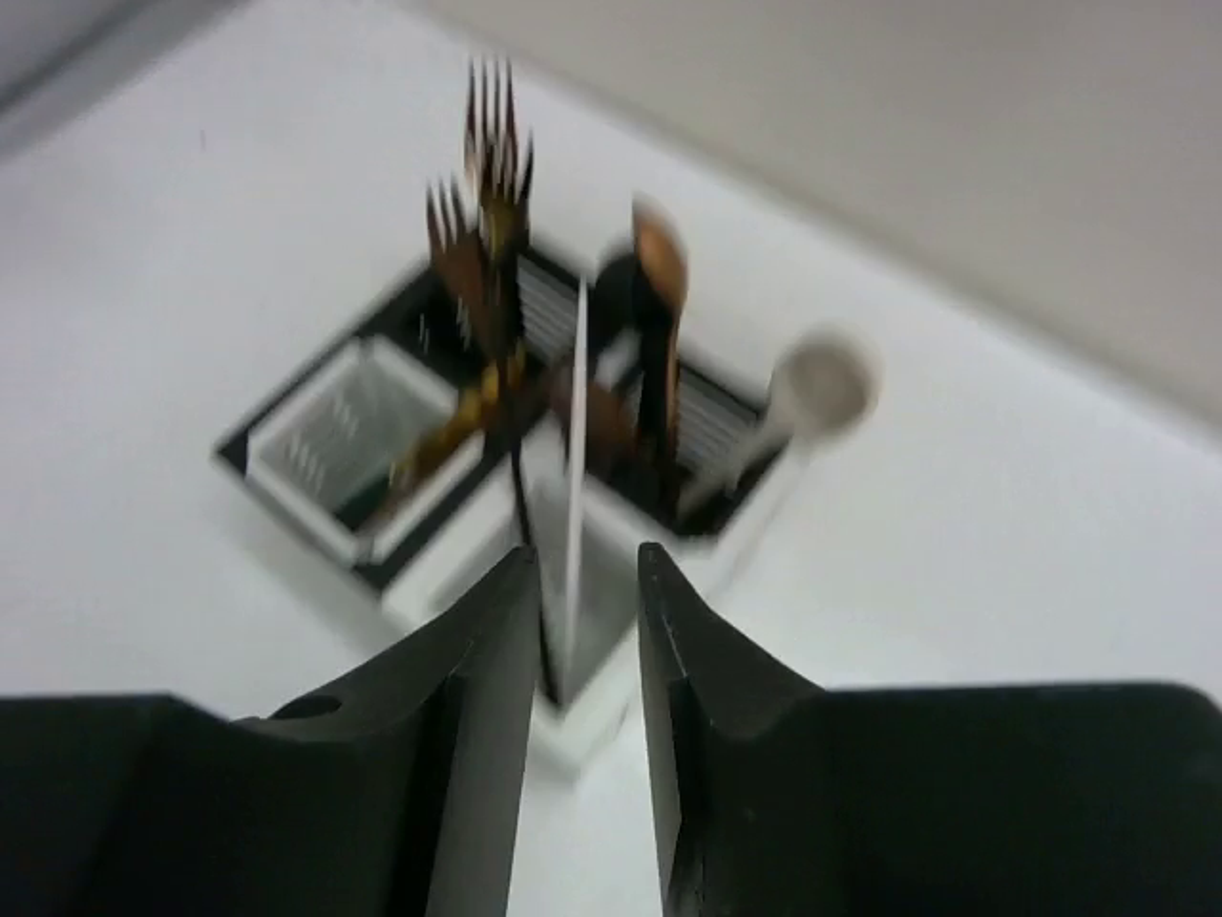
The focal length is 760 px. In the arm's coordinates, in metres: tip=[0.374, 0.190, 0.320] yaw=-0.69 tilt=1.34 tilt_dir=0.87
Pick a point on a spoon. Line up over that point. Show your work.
Spoon: at (821, 390)
Spot straight below the gripper: (583, 701)
Gap right in the picture ≈ 0.104 m
Gap up in the picture ≈ 0.129 m
Picture right, in the arm's axes = (cos(yaw), sin(yaw)) = (cos(-0.69), sin(-0.69)) = (0.771, -0.637)
Picture up, in the arm's axes = (-sin(yaw), cos(yaw)) = (0.637, 0.771)
Move = gap right × picture right + gap up × picture up = 0.104 × (0.771, -0.637) + 0.129 × (0.637, 0.771) = (0.162, 0.033) m
Target = tip + move = (0.374, 0.190) + (0.162, 0.033) = (0.536, 0.223) m
Length of the move = √(0.162² + 0.033²) = 0.165 m
Lined up to begin with (within 0.02 m)? 0.165 ≥ 0.02, so no
